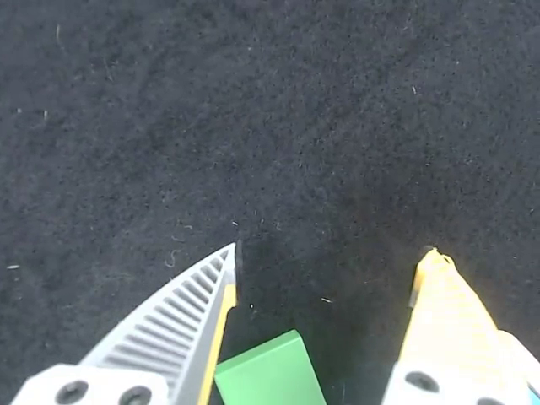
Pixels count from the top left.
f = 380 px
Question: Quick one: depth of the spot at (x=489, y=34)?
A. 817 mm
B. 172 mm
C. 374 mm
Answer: B. 172 mm

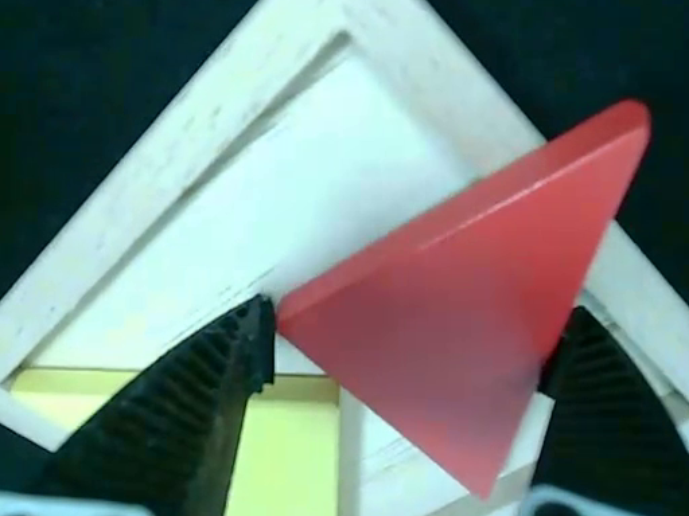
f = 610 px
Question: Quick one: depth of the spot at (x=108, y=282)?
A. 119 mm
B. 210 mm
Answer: A. 119 mm

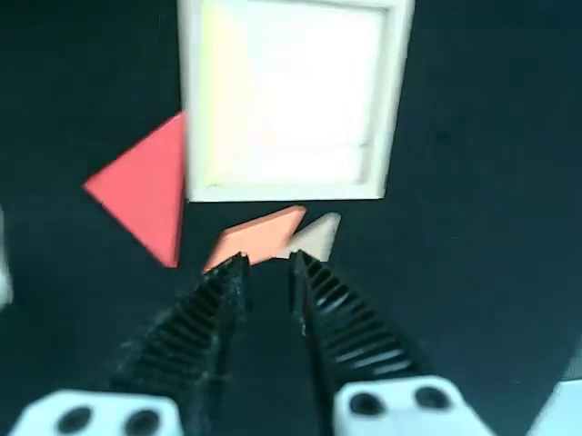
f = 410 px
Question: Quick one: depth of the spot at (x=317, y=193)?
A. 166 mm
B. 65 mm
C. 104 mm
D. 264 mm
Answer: D. 264 mm

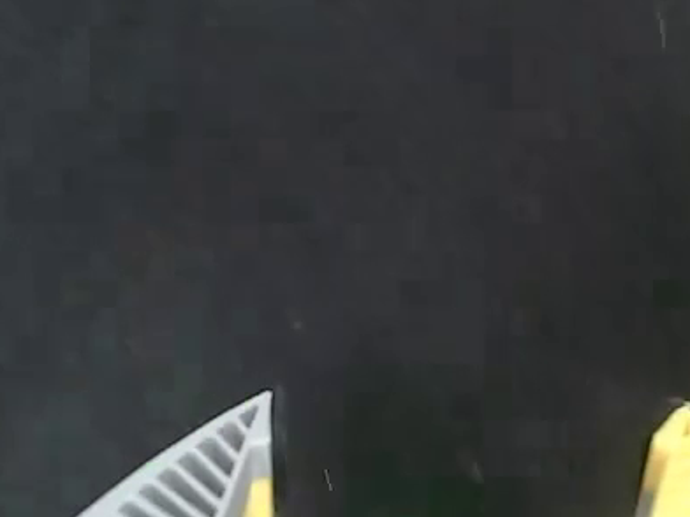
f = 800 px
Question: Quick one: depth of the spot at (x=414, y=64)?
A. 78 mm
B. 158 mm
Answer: B. 158 mm

